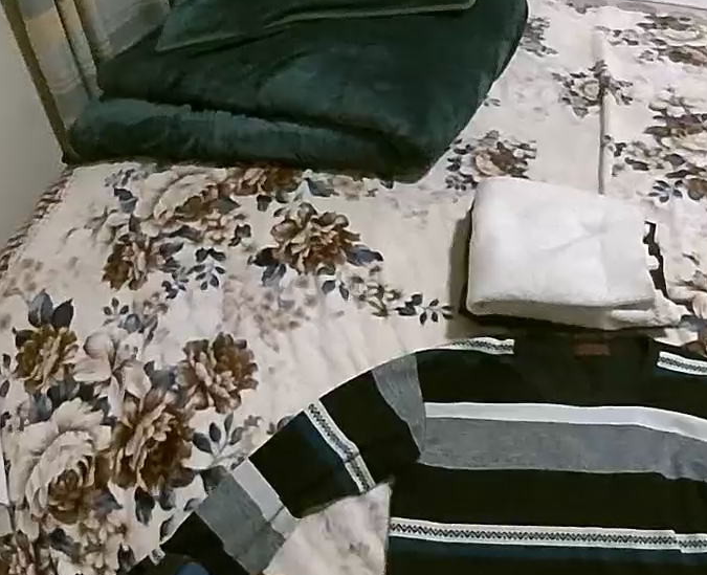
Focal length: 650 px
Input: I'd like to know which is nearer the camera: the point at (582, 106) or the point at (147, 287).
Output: The point at (147, 287).
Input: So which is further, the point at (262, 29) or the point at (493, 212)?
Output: The point at (262, 29).
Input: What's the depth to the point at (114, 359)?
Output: 92.7 cm.
